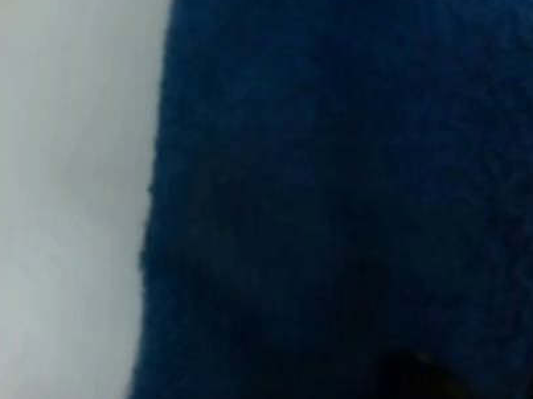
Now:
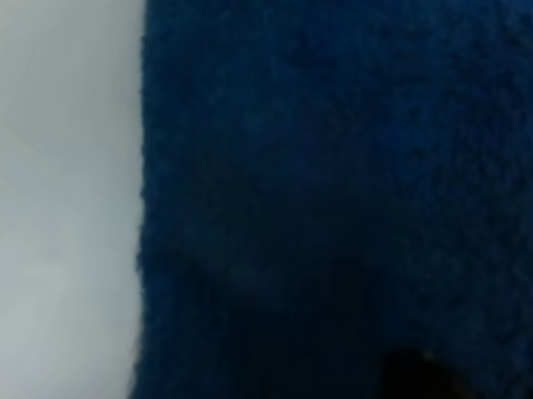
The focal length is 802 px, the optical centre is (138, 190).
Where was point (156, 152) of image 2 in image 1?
moved
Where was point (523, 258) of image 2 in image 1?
moved
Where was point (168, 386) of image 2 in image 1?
moved
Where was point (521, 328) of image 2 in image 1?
moved
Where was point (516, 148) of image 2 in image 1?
moved
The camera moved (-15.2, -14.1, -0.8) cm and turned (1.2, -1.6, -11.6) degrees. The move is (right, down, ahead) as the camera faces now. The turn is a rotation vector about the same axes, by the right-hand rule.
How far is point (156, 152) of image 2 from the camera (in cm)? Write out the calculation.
In image 1: it moved, so can't triangulate
Depth ≈ 12.0 cm
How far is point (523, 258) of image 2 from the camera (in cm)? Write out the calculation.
In image 1: it moved, so can't triangulate
Depth ≈ 11.0 cm
